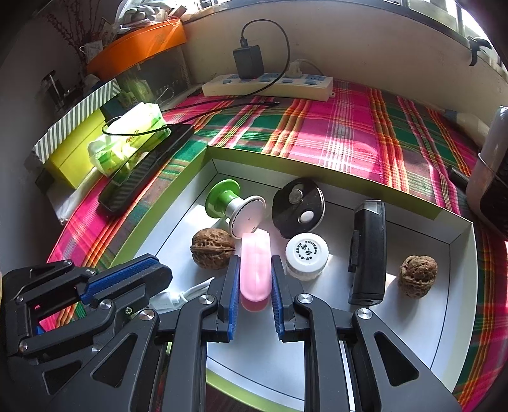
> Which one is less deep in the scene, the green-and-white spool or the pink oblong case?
the pink oblong case
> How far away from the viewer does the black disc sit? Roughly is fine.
about 13 cm
